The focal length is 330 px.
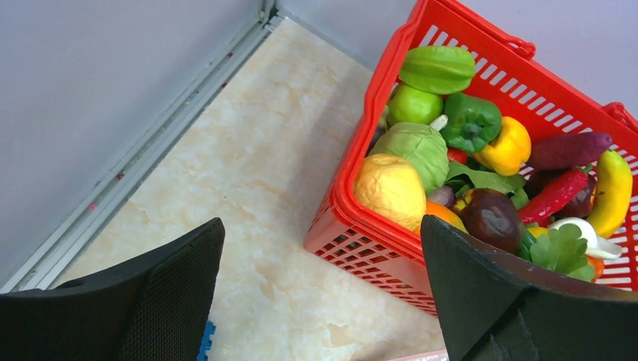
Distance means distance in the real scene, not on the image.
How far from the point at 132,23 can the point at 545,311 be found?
1.348 feet

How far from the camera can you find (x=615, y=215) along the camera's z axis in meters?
0.447

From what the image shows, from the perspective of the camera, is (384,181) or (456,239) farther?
(384,181)

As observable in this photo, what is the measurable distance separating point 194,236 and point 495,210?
0.316 meters

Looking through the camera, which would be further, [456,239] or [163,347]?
[456,239]

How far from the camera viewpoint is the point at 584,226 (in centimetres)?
42.1

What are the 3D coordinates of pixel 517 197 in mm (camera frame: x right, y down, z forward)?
(272, 24, 454)

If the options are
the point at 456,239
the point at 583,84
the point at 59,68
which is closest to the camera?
the point at 456,239

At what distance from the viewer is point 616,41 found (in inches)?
18.08

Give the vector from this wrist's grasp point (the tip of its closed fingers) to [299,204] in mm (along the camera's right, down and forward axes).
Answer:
(-37, 16, 335)

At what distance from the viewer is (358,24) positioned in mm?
609

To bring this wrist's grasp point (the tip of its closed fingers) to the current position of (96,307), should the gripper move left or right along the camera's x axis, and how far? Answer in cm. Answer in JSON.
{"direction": "left", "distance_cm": 4.5}

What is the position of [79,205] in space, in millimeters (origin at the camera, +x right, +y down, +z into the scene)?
(-310, 32, 407)

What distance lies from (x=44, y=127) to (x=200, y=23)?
25.0cm

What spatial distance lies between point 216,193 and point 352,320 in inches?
10.08

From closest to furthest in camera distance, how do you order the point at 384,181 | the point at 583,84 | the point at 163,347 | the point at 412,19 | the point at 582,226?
1. the point at 163,347
2. the point at 384,181
3. the point at 412,19
4. the point at 582,226
5. the point at 583,84

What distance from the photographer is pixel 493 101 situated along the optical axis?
449 mm

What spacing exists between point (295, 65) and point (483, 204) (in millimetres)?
400

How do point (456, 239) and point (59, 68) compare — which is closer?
point (456, 239)

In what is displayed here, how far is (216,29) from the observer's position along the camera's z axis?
519mm

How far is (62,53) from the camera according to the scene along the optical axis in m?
0.276

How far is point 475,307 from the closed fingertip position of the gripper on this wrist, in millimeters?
72

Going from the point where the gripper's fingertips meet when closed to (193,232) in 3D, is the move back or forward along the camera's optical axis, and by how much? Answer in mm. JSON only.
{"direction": "back", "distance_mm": 27}

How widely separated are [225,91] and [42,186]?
26.8cm

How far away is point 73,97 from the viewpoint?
0.315 m

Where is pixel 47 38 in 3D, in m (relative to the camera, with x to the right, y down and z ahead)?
(-0.220, -0.113, 0.256)

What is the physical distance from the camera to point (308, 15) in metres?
0.629
